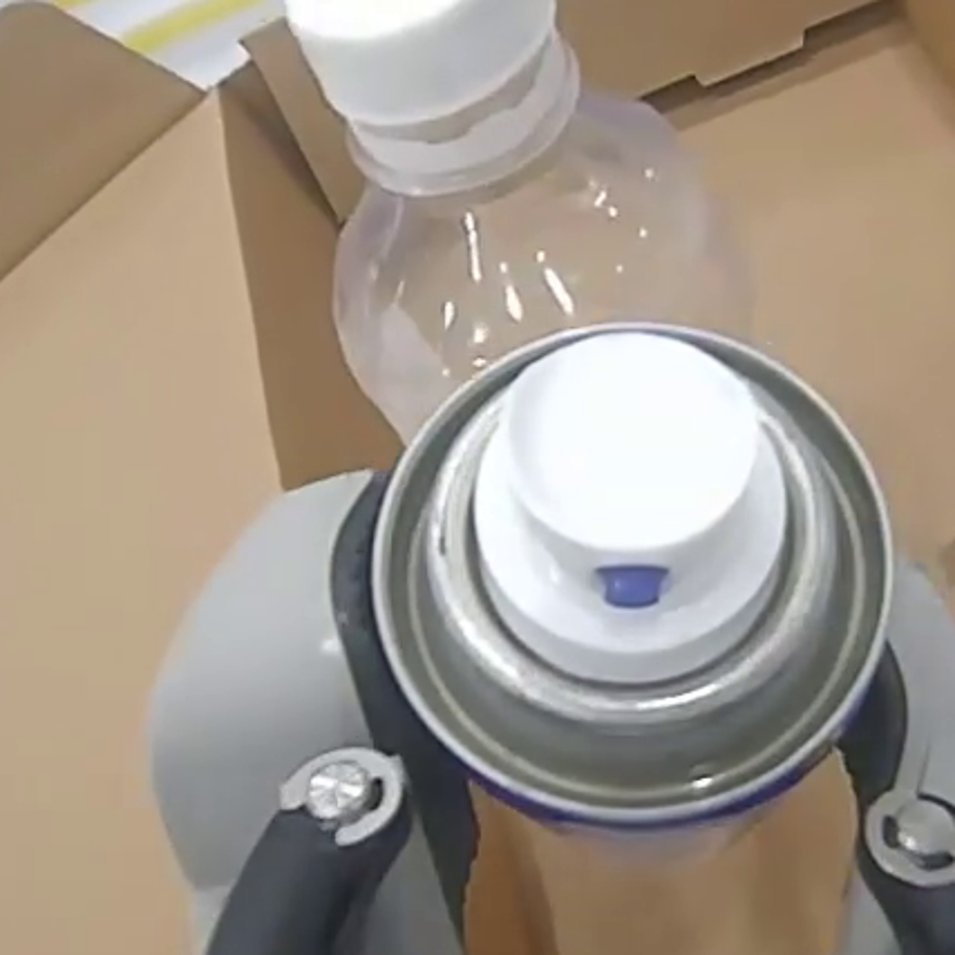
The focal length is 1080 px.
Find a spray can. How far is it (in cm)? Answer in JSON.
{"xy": [634, 560], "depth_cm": 8.9}
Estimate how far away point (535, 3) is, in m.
0.125
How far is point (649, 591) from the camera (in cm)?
9.2
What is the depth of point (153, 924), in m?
0.214
